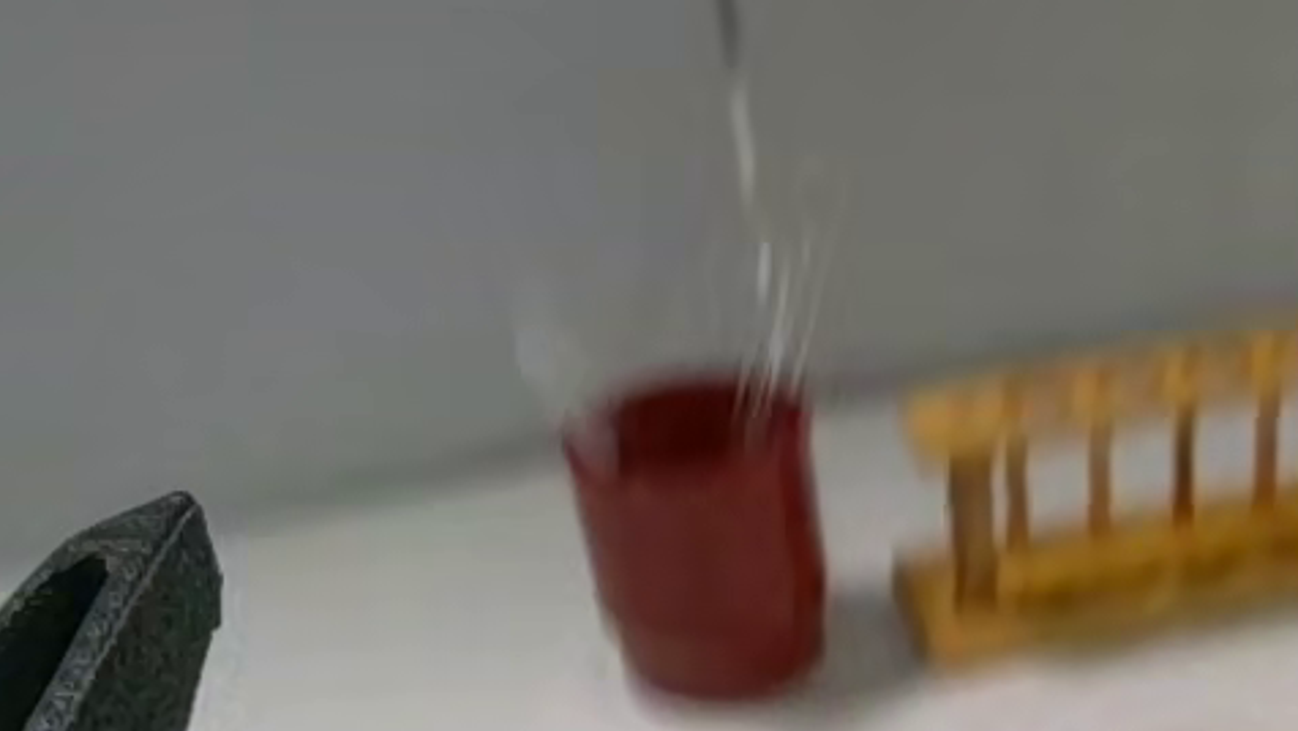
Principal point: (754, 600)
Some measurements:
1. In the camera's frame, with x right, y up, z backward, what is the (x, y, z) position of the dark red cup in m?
(-0.008, -0.016, -0.563)
